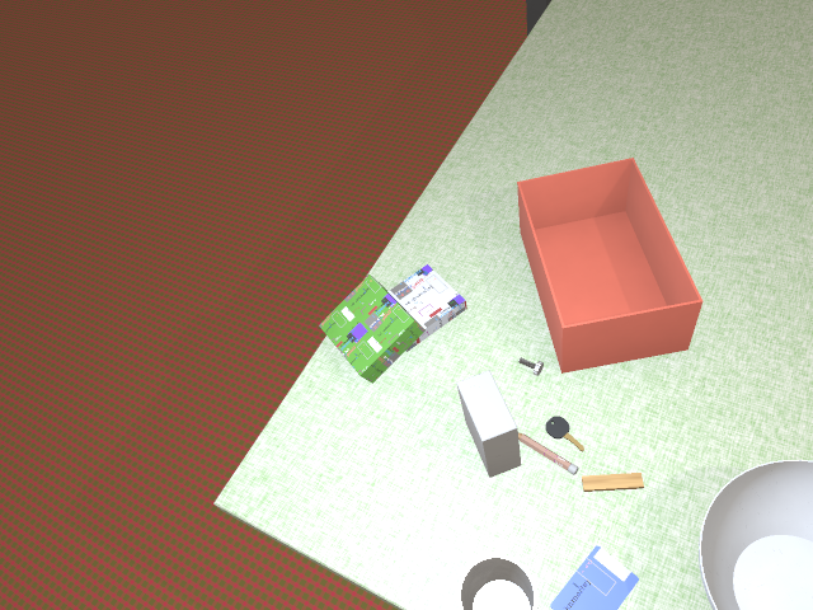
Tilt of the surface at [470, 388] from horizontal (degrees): 0
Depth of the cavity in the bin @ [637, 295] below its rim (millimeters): 104
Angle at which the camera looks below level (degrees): 53
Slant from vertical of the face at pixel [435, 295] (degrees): 90
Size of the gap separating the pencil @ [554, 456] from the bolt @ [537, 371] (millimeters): 83
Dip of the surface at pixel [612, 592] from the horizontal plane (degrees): 0
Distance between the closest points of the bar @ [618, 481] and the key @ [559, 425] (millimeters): 32
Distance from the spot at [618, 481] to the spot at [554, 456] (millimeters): 76
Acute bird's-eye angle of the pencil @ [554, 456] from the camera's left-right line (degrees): 39
